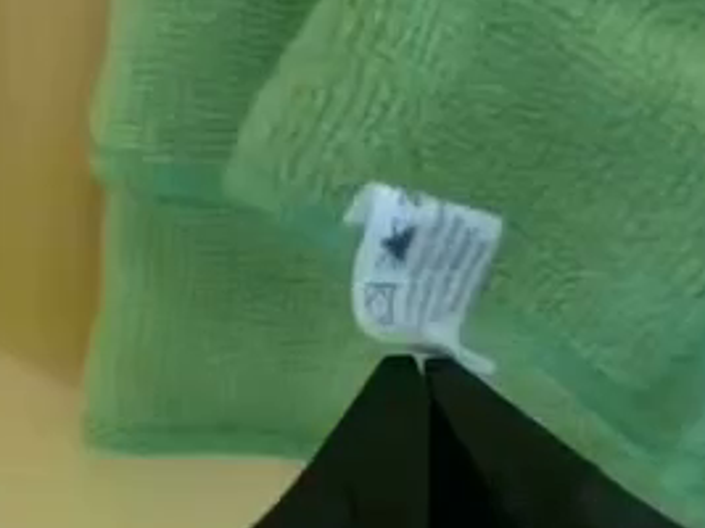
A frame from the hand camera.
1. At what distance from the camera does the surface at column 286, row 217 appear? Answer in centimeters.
11.0 centimeters
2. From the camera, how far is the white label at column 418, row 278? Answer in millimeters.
107 millimeters
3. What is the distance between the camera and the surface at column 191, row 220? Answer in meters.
0.119 meters
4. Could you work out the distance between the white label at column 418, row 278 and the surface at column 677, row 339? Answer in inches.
1.4 inches
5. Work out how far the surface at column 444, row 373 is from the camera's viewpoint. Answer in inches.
3.8 inches
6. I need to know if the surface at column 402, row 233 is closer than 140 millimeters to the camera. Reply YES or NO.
YES
